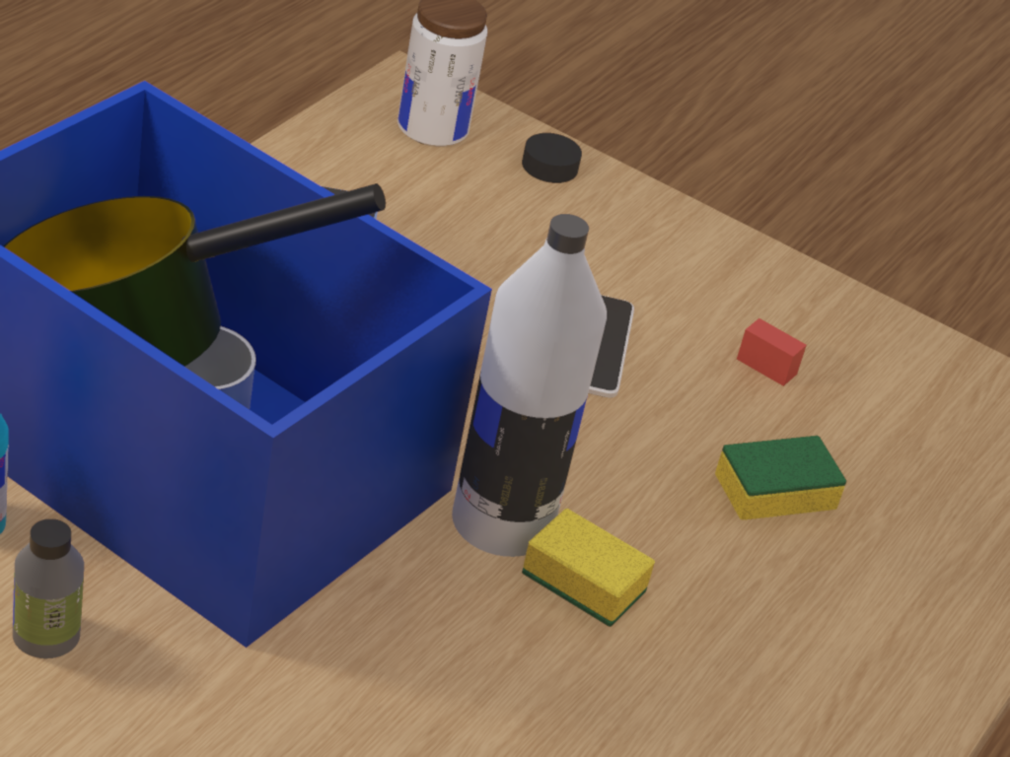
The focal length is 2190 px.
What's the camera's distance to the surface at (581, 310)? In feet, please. 5.5 feet.
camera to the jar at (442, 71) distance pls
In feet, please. 7.2 feet.
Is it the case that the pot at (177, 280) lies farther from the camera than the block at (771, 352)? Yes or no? No.
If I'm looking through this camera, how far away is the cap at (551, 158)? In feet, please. 7.4 feet.
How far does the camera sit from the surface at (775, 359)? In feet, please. 6.7 feet.
